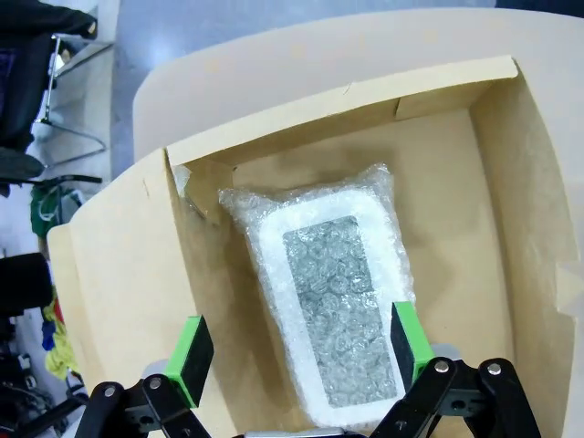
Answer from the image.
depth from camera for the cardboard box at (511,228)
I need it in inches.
Roughly 7.2 inches from the viewpoint.
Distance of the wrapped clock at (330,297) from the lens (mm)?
Its depth is about 171 millimetres.
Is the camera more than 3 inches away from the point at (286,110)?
Yes
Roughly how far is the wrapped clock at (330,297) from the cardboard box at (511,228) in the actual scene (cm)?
approx 12.7 centimetres
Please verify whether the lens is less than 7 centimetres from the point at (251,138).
No
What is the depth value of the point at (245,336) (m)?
It's roughly 0.197 metres from the lens.
